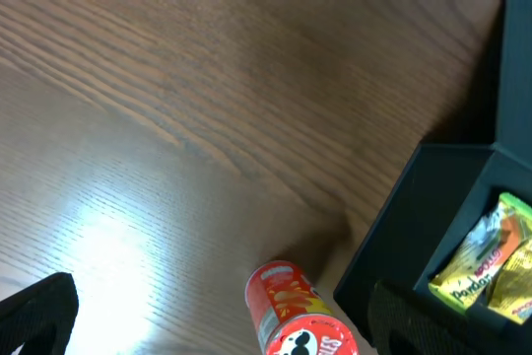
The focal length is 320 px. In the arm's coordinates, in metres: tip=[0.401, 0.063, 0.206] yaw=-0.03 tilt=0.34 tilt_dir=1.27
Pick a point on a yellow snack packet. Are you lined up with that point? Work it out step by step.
Yellow snack packet: at (504, 228)
Spot straight below the gripper: (198, 185)
Offset right in the picture ≈ 0.293 m
Offset up in the picture ≈ -0.036 m
Picture right, in the arm's axes = (cos(yaw), sin(yaw)) = (cos(-0.03), sin(-0.03)) = (1.000, -0.030)
Picture up, in the arm's axes = (-sin(yaw), cos(yaw)) = (0.030, 1.000)
Move = offset right × picture right + offset up × picture up = 0.293 × (1.000, -0.030) + (-0.036) × (0.030, 1.000) = (0.292, -0.045) m
New position = tip + move = (0.401, 0.063) + (0.292, -0.045) = (0.693, 0.018) m
Distance to move = √(0.292² + (-0.045)²) = 0.295 m
Lined up (within 0.02 m)? 0.295 ≥ 0.02, so no
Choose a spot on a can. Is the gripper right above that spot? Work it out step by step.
Can: at (299, 328)
Spot straight below the gripper: (198, 185)
Offset right in the picture ≈ 0.070 m
Offset up in the picture ≈ -0.090 m
Picture right, in the arm's axes = (cos(yaw), sin(yaw)) = (cos(-0.03), sin(-0.03)) = (1.000, -0.030)
Picture up, in the arm's axes = (-sin(yaw), cos(yaw)) = (0.030, 1.000)
Move = offset right × picture right + offset up × picture up = 0.070 × (1.000, -0.030) + (-0.090) × (0.030, 1.000) = (0.067, -0.092) m
New position = tip + move = (0.401, 0.063) + (0.067, -0.092) = (0.468, -0.029) m
Distance to move = √(0.067² + (-0.092)²) = 0.114 m
Lined up (within 0.02 m)? 0.114 ≥ 0.02, so no
